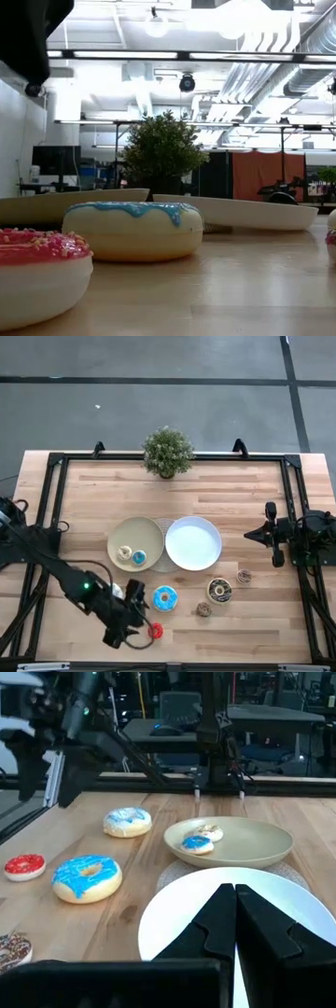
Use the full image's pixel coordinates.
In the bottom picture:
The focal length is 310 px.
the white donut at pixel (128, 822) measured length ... 8.2 centimeters
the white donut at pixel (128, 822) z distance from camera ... 52.5 centimeters
